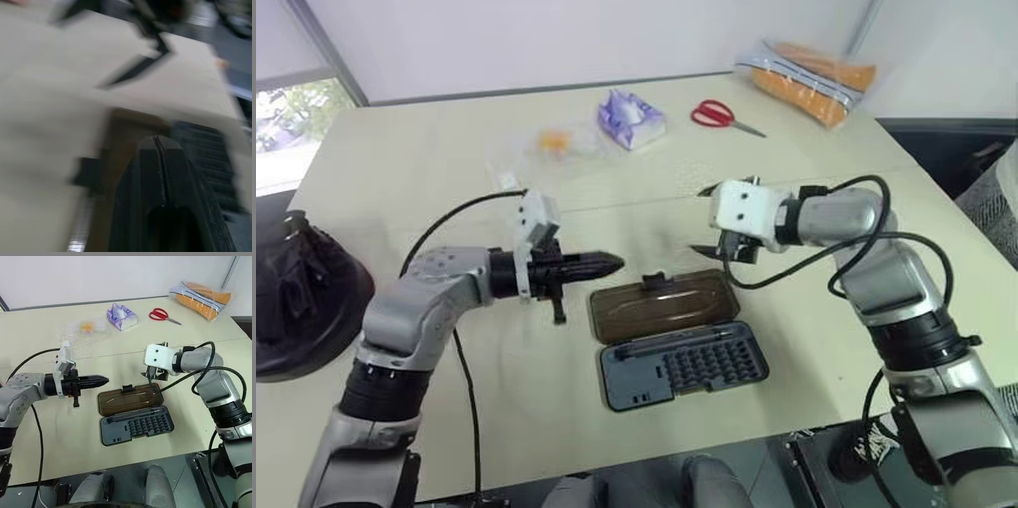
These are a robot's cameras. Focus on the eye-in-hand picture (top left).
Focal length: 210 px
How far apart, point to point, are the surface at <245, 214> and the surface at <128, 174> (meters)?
Roughly 0.190 m in a straight line.
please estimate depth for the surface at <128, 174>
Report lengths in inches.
About 2.7 in.
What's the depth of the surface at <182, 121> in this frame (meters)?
Roughly 0.286 m.
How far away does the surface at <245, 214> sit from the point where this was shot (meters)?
Its depth is about 0.197 m.
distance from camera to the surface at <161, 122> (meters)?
0.287 m, roughly.
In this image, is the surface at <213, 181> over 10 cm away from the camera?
Yes
